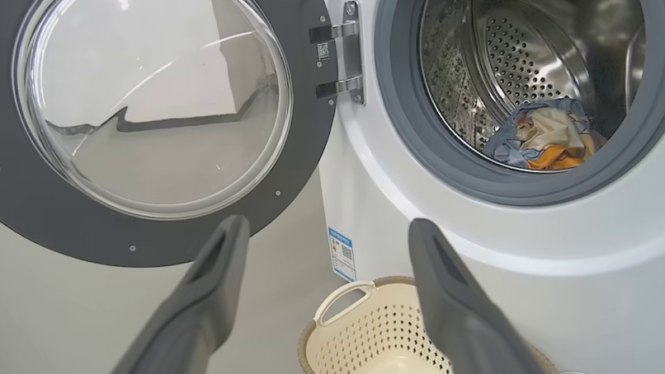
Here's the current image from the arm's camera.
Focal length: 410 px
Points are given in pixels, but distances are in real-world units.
The Euclidean distance from the spot at pixel <476, 61> to the spot at pixel <610, 53> measures 0.196 m.
The Euclidean distance from the spot at pixel <43, 319> to the spot at pixel <168, 57> measures 0.667 m.
The Euclidean distance from the spot at pixel <3, 198> to the spot at pixel <384, 208> measures 0.457 m.
By my estimate, the spot at pixel <168, 57> is 0.392 m from the camera.
Looking through the camera, the spot at pixel <384, 208> is about 0.588 m away.
Of the spot at pixel <3, 198> and the spot at pixel <338, 35>, the more remote from the camera is the spot at pixel <338, 35>.
The spot at pixel <476, 61> is at a depth of 0.668 m.
